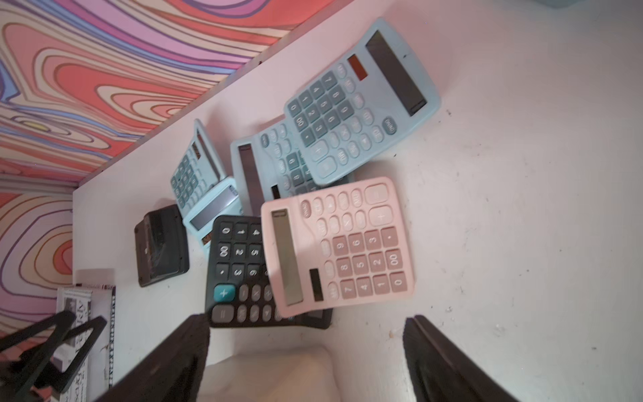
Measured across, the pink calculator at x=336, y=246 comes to 0.15 m.
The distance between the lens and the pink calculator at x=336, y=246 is 0.24 m.
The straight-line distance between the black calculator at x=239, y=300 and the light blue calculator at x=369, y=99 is 0.25 m.
